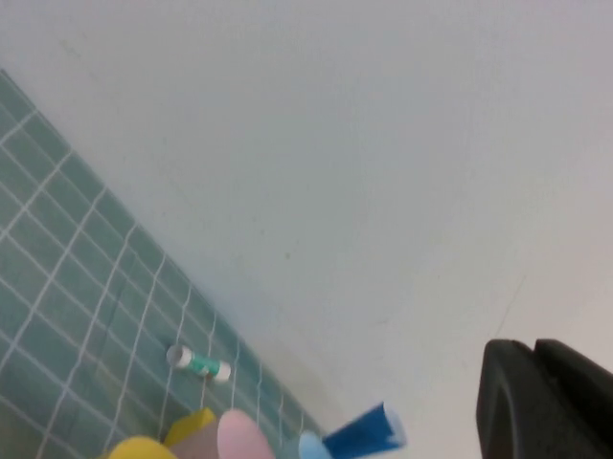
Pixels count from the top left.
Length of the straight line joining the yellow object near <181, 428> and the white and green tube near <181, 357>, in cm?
7
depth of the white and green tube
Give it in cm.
53
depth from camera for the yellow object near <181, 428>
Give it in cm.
47
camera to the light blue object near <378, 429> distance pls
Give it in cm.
64
